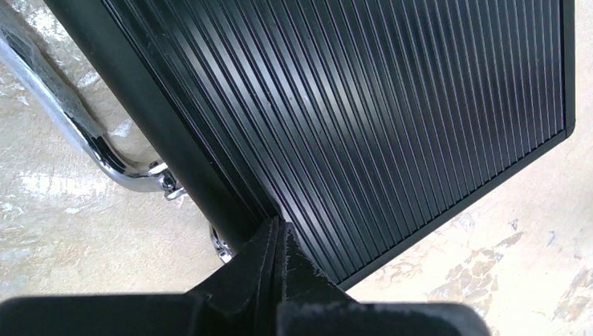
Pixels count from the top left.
Q: Which of the point at <0, 298> and the case seen at <369, 77> is at the front, depth-wise?
A: Looks like the case seen at <369, 77>.
Q: What's the depth to the chrome handle seen at <47, 102> (millimetres)?
A: Depth: 150 mm.
Q: Range to the point at <107, 132> (millimetres)?
A: Looks like 172 mm.
Q: What is the depth value of the point at <17, 114> (millimetres)?
A: Somewhere near 157 mm.
